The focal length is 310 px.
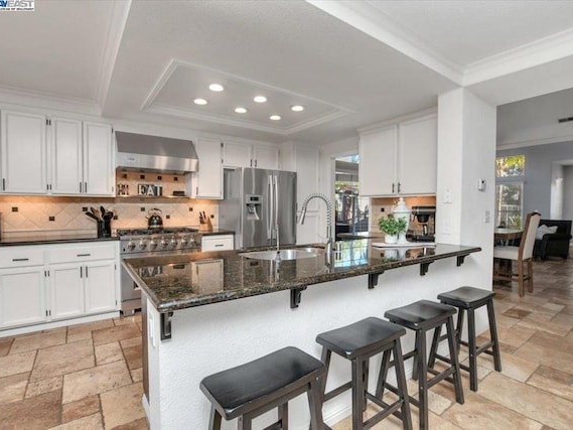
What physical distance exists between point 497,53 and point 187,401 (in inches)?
126

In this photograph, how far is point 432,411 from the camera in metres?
1.95

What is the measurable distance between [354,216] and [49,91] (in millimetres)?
7737

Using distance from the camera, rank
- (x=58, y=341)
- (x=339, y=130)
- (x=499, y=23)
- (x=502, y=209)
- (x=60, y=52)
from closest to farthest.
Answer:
(x=499, y=23) < (x=60, y=52) < (x=58, y=341) < (x=339, y=130) < (x=502, y=209)

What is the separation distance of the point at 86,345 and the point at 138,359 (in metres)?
0.65

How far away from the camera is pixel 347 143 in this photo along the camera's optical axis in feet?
16.3

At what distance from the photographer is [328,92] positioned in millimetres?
3012

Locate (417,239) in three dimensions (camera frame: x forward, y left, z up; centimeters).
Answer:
(353, -149, -27)

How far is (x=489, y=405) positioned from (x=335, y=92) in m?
2.75

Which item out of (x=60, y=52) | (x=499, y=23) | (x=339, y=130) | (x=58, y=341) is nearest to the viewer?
(x=499, y=23)

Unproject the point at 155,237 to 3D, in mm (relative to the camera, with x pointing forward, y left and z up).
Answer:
(3716, 1541, -260)

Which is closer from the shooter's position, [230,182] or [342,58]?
[342,58]

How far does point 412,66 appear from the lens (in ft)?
8.06

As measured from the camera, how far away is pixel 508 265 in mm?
4998

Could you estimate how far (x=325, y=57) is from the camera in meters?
2.33

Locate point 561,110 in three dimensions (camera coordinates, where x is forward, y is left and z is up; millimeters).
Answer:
(4647, -4152, 1582)

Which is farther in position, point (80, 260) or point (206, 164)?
point (206, 164)

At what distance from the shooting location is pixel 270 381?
118 centimetres

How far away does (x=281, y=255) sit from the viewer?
2531mm

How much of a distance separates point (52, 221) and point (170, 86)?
2264mm

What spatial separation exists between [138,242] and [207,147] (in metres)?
1.63

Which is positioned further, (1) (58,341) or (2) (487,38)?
(1) (58,341)

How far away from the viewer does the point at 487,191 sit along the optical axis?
10.3 feet
